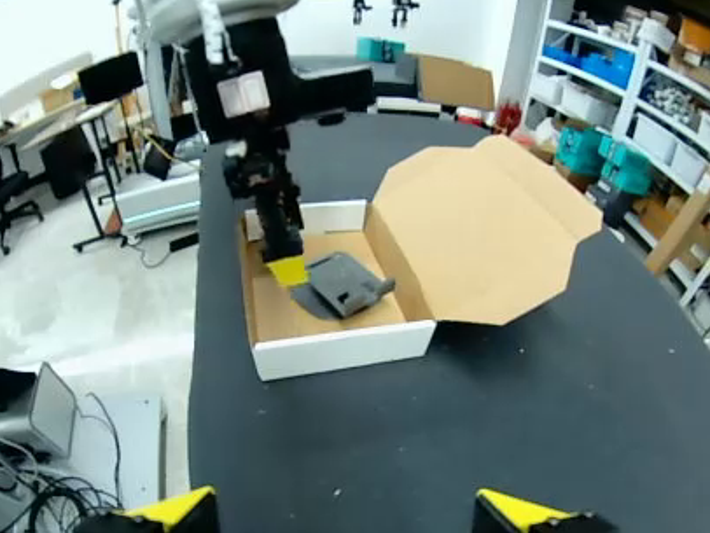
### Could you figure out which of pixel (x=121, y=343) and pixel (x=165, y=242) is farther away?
pixel (x=165, y=242)

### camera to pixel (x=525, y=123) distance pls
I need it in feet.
around 10.7 feet

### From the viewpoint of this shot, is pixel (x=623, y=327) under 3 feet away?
yes

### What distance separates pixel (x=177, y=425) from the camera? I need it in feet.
around 3.1 feet

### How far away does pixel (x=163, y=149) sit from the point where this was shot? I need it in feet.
around 5.3 feet

